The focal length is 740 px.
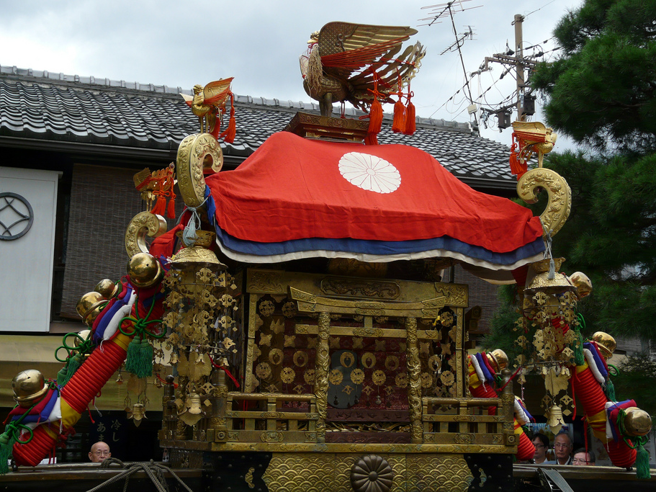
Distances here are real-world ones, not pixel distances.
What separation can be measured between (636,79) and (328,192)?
4.55 metres

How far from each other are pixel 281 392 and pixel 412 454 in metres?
1.15

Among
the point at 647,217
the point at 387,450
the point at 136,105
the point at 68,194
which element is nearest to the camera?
the point at 387,450

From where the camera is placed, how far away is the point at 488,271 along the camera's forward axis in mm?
6484

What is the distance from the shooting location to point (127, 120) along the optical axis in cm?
1023

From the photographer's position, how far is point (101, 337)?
17.5 feet

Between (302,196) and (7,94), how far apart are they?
7.34 m

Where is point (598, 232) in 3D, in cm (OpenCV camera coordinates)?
(302, -15, 820)

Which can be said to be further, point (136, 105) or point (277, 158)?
point (136, 105)

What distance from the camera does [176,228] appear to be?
17.0 feet

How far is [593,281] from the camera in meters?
7.98

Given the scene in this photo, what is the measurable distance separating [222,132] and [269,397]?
201 cm

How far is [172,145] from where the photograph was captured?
9128mm

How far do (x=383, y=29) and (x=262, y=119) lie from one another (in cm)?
674

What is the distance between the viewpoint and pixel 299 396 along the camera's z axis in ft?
16.4

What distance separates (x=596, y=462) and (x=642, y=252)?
393 centimetres

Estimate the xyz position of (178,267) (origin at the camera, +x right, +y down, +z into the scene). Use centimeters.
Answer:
(-93, 14, 466)

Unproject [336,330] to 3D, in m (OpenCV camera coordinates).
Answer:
(0.06, 0.60, 5.30)

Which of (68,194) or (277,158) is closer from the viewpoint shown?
(277,158)

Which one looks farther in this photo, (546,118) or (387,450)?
(546,118)

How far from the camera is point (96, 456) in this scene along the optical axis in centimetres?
709

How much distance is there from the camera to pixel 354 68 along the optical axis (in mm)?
6192

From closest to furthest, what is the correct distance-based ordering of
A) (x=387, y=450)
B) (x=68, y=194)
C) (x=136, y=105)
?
(x=387, y=450)
(x=68, y=194)
(x=136, y=105)
